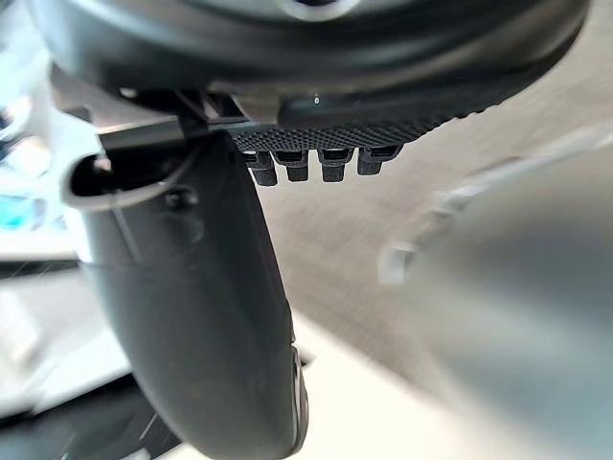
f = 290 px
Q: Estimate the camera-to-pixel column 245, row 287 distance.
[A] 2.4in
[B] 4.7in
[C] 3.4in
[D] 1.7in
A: A
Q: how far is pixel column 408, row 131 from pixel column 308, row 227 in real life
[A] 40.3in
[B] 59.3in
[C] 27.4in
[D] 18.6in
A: C
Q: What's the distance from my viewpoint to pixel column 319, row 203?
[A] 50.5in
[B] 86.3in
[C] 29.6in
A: C
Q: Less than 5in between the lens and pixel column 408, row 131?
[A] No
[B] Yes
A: B
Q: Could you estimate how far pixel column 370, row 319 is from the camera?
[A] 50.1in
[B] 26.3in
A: B
